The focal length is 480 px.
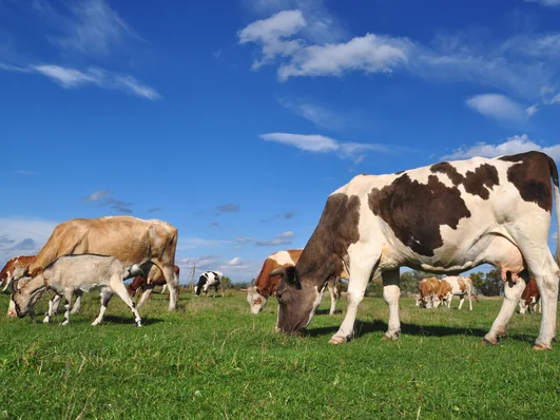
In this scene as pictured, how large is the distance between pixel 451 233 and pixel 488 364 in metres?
2.71

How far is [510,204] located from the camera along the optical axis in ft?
28.2

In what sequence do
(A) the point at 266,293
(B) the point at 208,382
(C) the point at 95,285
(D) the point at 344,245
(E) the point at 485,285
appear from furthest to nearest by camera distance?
(E) the point at 485,285 → (A) the point at 266,293 → (C) the point at 95,285 → (D) the point at 344,245 → (B) the point at 208,382

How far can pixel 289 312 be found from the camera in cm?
1046

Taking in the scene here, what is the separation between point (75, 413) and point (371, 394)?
309cm

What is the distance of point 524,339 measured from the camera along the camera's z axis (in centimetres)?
1005

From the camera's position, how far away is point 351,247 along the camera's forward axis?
9923 millimetres

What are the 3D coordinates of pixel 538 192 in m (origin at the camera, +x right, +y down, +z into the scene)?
(4.66, -0.31, 8.59)

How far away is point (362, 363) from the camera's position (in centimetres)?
693

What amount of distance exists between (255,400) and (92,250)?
13957 mm

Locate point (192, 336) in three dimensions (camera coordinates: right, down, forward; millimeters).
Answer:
(-1708, 2462, 9369)

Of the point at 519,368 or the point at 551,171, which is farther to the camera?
the point at 551,171

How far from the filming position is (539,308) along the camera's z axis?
27367 mm

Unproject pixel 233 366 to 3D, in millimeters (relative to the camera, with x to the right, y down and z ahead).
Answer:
(-611, 2065, 6319)

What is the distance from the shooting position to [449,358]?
7497 mm

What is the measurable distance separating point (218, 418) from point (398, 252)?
601 centimetres

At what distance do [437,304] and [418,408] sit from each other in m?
28.5

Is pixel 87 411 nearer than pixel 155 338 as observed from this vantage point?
Yes

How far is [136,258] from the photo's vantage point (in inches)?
711

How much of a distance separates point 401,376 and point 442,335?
18.2 ft

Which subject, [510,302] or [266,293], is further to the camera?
[266,293]

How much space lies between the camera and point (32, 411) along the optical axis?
188 inches

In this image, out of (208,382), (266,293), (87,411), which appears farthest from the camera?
(266,293)
